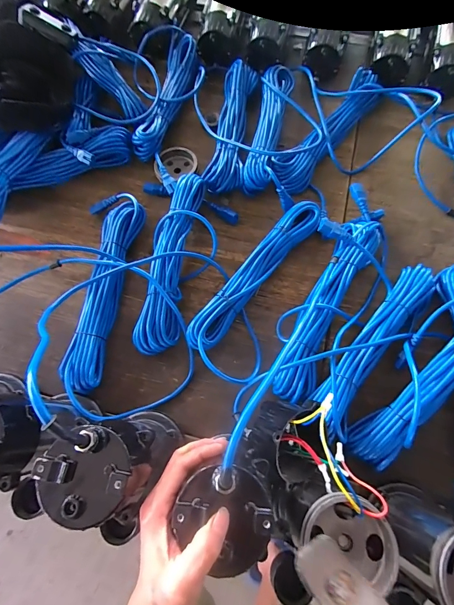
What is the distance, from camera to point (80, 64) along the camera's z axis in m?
0.72

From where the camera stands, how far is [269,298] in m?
0.60

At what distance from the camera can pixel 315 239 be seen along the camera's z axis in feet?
2.04

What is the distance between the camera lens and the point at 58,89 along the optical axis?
27.94 inches

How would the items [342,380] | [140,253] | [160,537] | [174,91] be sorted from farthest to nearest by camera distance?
[174,91] → [140,253] → [342,380] → [160,537]

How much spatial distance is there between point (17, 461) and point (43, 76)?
77.5 cm

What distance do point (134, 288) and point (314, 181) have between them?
43.4 centimetres

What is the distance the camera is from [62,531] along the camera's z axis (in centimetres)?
116.4

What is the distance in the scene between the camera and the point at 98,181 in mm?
707

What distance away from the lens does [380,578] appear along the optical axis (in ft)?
1.02

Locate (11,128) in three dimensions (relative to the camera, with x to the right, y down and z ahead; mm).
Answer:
(-439, -356, 658)

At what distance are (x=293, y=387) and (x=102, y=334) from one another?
0.33 metres

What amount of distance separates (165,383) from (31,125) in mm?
585

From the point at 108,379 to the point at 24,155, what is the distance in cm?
47.7

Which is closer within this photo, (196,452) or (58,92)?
(196,452)

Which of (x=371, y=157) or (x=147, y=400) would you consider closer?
(x=147, y=400)

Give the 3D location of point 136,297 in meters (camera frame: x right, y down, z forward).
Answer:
(-0.169, -0.009, 0.602)

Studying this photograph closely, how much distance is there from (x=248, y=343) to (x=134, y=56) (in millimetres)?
731

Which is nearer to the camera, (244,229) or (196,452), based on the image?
(196,452)

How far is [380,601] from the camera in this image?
182 mm

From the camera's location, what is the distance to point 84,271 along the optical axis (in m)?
0.64

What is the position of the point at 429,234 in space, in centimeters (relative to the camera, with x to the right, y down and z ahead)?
(40.1, -13.6, 63.9)

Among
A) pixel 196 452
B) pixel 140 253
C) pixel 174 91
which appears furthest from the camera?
pixel 174 91
